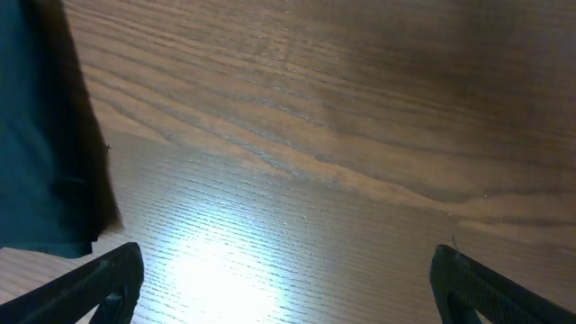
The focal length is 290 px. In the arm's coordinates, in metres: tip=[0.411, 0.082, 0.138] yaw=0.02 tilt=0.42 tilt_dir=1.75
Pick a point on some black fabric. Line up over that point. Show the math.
Black fabric: at (47, 206)
Going straight down, the gripper lands at: (298, 200)
Offset right in the picture ≈ -0.213 m
Offset up in the picture ≈ -0.007 m
Picture right, in the arm's axes = (cos(yaw), sin(yaw)) = (cos(0.02), sin(0.02)) = (1.000, 0.020)
Picture up, in the arm's axes = (-sin(yaw), cos(yaw)) = (-0.020, 1.000)
Move = offset right · picture right + offset up · picture up = -0.213 · (1.000, 0.020) + (-0.007) · (-0.020, 1.000) = (-0.213, -0.011) m
New position = tip + move = (0.411, 0.082) + (-0.213, -0.011) = (0.198, 0.071) m
Length of the move = √((-0.213)² + (-0.011)²) = 0.213 m
Lined up to begin with (within 0.02 m)? 0.213 ≥ 0.02, so no
